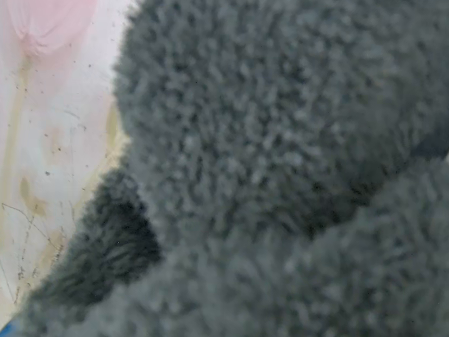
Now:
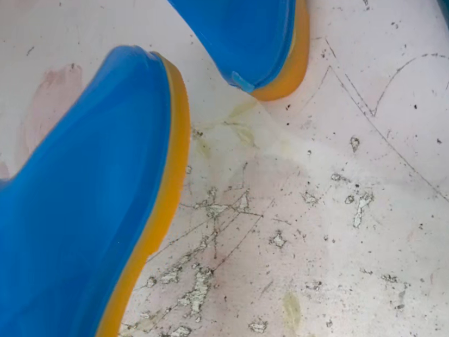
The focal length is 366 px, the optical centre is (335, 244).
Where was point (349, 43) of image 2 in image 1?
out of view
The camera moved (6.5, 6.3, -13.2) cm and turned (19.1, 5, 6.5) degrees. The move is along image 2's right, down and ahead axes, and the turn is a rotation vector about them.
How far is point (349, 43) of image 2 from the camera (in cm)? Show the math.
Match in image 1: out of view, so can't triangulate
Estimated depth ~ 29.5 cm
